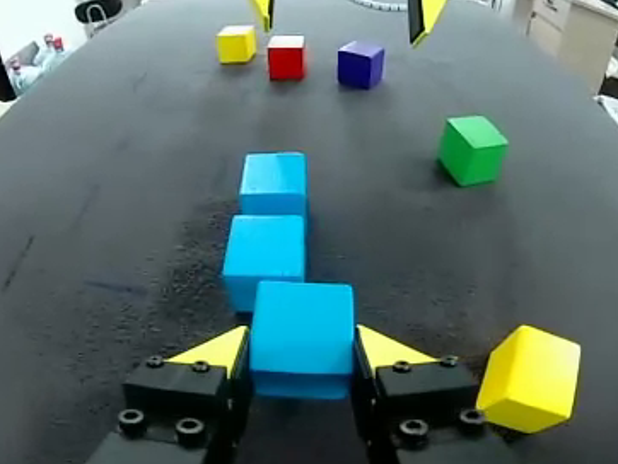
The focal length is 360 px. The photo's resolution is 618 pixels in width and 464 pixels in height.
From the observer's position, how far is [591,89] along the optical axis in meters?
1.445

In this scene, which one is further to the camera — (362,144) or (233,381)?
(362,144)

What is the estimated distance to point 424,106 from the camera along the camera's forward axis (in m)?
0.265

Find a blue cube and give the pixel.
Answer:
(301, 330)

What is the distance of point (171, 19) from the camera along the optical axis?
1.472ft

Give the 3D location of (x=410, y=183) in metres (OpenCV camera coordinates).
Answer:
(0.061, -0.028, 0.207)

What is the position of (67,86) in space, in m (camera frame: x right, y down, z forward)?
(-0.273, -0.157, 0.313)

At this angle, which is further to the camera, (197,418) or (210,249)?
(210,249)

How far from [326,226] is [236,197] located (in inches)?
2.14

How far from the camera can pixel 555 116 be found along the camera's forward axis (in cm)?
26.7

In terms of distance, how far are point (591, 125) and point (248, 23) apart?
427 millimetres

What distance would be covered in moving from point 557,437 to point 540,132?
0.237 m

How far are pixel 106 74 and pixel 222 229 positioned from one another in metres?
0.284

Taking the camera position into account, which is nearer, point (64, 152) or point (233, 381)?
point (233, 381)

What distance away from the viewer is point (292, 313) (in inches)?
4.17

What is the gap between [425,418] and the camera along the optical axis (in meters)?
0.068

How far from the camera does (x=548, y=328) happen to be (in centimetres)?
14.1

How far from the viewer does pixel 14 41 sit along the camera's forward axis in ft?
4.765
